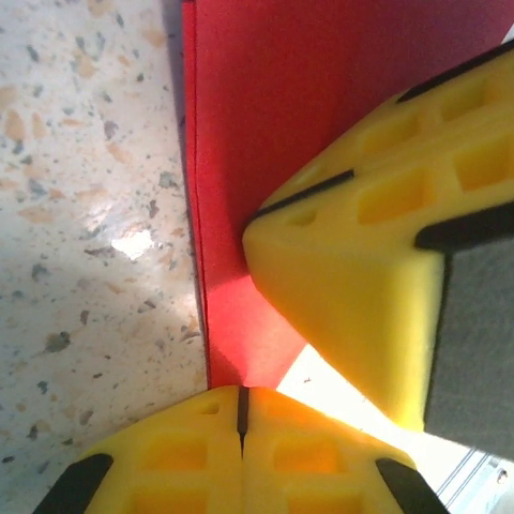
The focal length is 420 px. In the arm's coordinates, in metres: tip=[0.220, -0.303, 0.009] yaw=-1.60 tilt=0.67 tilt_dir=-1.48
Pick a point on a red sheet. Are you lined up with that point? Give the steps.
Red sheet: pixel (284, 74)
Spot straight below the gripper: (237, 404)
Gap right in the picture ≈ 0.009 m
Gap up in the picture ≈ 0.069 m
Picture right, in the arm's axes = (cos(yaw), sin(yaw)) = (cos(-1.60), sin(-1.60)) = (-0.029, -1.000)
Picture up, in the arm's axes = (-sin(yaw), cos(yaw)) = (1.000, -0.029)
Move = gap right × picture right + gap up × picture up = 0.009 × (-0.029, -1.000) + 0.069 × (1.000, -0.029) = (0.069, -0.011) m
New position = tip + move = (0.220, -0.303) + (0.069, -0.011) = (0.289, -0.314) m
Length of the move = √(0.069² + (-0.011)²) = 0.070 m
Lined up (within 0.02 m)? 0.070 ≥ 0.02, so no
